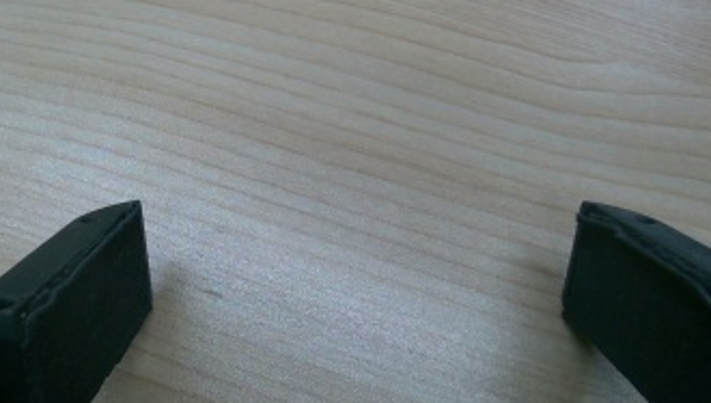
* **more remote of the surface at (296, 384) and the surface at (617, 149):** surface at (617, 149)
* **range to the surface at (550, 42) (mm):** 137
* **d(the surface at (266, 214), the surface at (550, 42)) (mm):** 95
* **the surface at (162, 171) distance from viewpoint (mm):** 111
